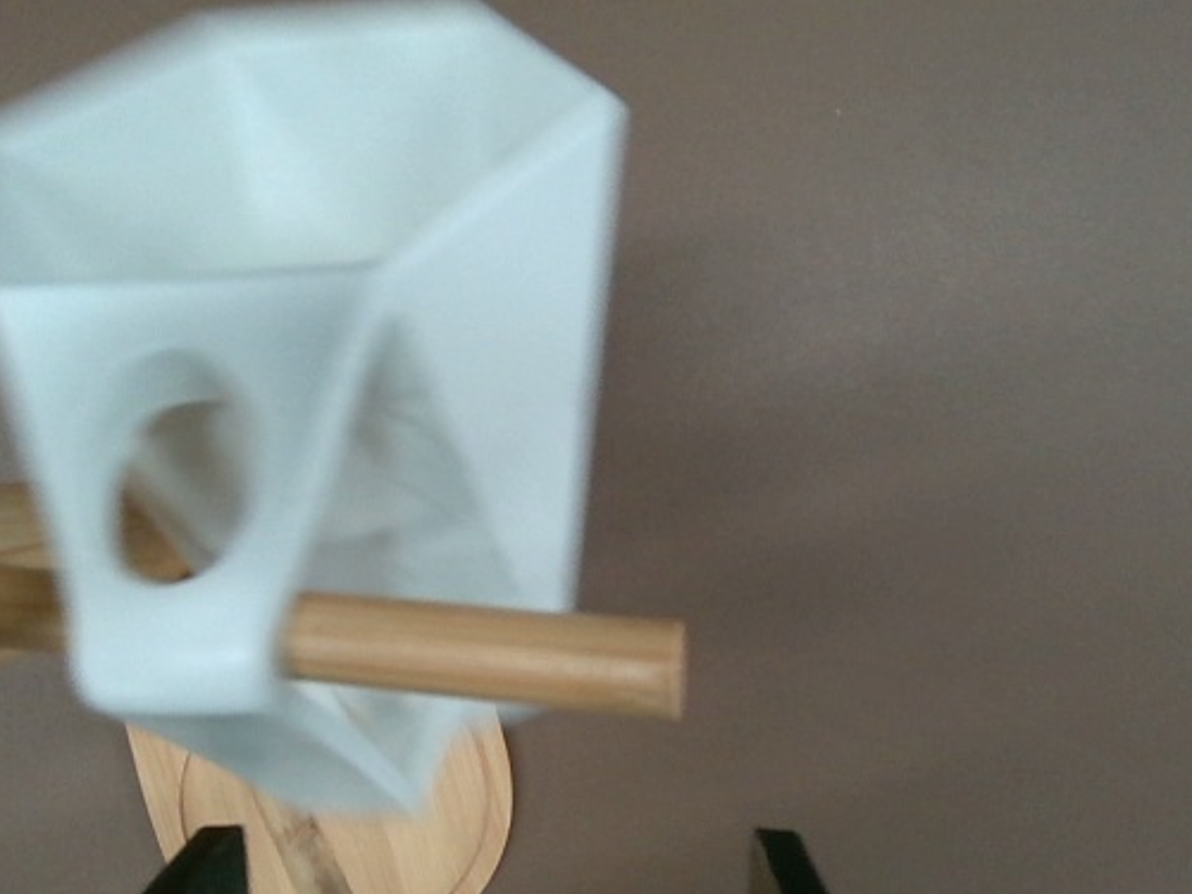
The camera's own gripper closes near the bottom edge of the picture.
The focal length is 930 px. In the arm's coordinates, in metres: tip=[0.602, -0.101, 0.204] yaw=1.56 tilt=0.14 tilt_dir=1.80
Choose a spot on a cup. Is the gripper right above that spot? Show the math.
Cup: pixel (299, 320)
Where the gripper would land: (458, 671)
Gap right in the picture ≈ -0.025 m
Gap up in the picture ≈ 0.091 m
Picture right, in the arm's axes = (cos(yaw), sin(yaw)) = (cos(1.56), sin(1.56)) = (0.011, 1.000)
Picture up, in the arm's axes = (-sin(yaw), cos(yaw)) = (-1.000, 0.011)
Move = gap right · picture right + gap up · picture up = -0.025 · (0.011, 1.000) + 0.091 · (-1.000, 0.011) = (-0.091, -0.024) m
New position = tip + move = (0.602, -0.101) + (-0.091, -0.024) = (0.511, -0.125) m
Distance to move = √((-0.091)² + (-0.024)²) = 0.094 m
Lined up (within 0.02 m)? 0.094 ≥ 0.02, so no
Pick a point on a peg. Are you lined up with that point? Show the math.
Peg: pixel (475, 654)
Where the gripper would land: (458, 671)
Gap right in the picture ≈ -0.007 m
Gap up in the picture ≈ 0.055 m
Picture right, in the arm's axes = (cos(yaw), sin(yaw)) = (cos(1.56), sin(1.56)) = (0.011, 1.000)
Picture up, in the arm's axes = (-sin(yaw), cos(yaw)) = (-1.000, 0.011)
Move = gap right · picture right + gap up · picture up = -0.007 · (0.011, 1.000) + 0.055 · (-1.000, 0.011) = (-0.055, -0.006) m
New position = tip + move = (0.602, -0.101) + (-0.055, -0.006) = (0.547, -0.107) m
Distance to move = √((-0.055)² + (-0.006)²) = 0.055 m
Lined up (within 0.02 m)? 0.055 ≥ 0.02, so no
